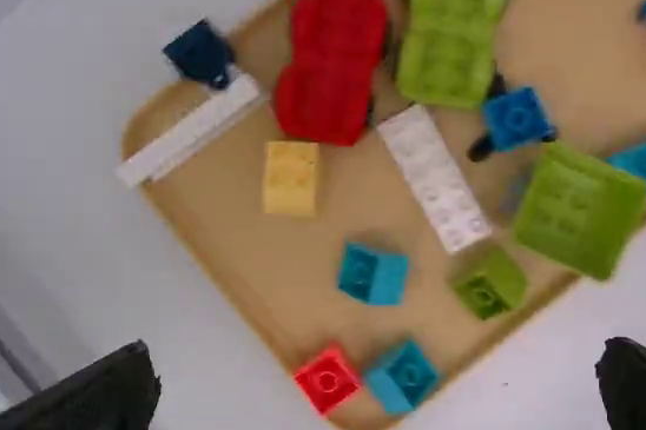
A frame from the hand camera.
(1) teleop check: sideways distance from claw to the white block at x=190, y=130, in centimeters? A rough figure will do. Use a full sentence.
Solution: The arm's lateral step to align the jaws with the white block at x=190, y=130 is 11 cm left.
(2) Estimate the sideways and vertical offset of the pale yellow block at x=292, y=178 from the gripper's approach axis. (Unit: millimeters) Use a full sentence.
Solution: To center the pale yellow block at x=292, y=178 on the tool axis, the gripper moves 53 mm left and 43 mm down.
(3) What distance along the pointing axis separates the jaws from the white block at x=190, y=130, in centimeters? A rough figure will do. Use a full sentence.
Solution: Measured along the approach axis, the fingertips are short of the white block at x=190, y=130 by 19 cm.
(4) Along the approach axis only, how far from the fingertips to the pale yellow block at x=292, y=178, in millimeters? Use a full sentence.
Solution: The approach depth from the fingertips to the pale yellow block at x=292, y=178 is about 194 mm.
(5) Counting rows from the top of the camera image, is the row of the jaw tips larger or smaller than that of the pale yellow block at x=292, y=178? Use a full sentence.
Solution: The row number is larger for the jaw tips.
